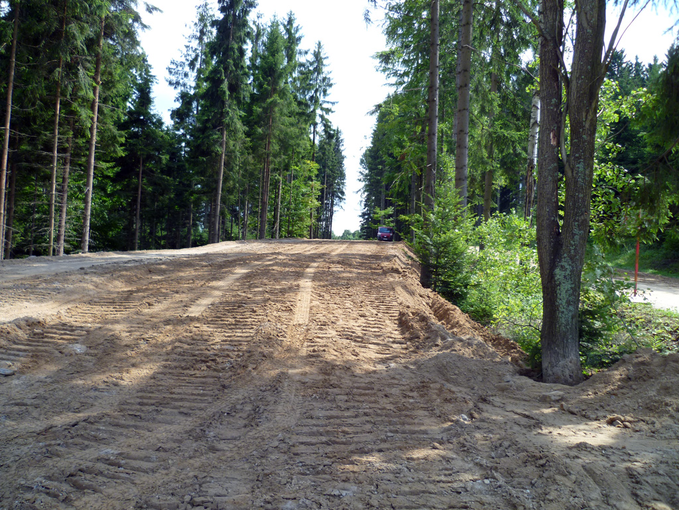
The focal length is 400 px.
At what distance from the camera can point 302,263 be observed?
1332 cm

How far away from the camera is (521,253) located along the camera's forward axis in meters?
11.0

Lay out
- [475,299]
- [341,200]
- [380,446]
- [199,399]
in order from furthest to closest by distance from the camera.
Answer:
1. [341,200]
2. [475,299]
3. [199,399]
4. [380,446]

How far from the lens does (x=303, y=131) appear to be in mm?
34875

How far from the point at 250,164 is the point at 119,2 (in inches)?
545

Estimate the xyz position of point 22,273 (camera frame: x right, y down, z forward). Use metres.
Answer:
(-7.52, 0.45, 9.40)

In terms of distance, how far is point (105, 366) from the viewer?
15.8ft

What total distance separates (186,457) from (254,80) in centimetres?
3449

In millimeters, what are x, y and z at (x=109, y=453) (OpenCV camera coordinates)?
(-1810, 1564, 3123)

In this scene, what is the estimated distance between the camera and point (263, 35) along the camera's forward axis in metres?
31.6

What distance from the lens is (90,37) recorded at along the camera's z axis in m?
18.4

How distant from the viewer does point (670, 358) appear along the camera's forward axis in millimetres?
4258

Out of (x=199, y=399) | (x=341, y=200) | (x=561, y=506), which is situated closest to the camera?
(x=561, y=506)

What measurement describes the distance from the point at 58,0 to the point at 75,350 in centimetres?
1901

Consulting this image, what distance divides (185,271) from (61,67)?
1340cm

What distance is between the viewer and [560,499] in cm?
265

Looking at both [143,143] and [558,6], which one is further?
[143,143]

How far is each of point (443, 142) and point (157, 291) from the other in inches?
615

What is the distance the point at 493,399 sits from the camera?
438 cm

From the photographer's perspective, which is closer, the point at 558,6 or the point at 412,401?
the point at 412,401

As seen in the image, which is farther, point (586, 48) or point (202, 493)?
point (586, 48)

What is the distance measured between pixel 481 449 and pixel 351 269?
30.2 ft

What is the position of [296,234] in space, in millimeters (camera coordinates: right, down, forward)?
(-4851, -2294, 44969)
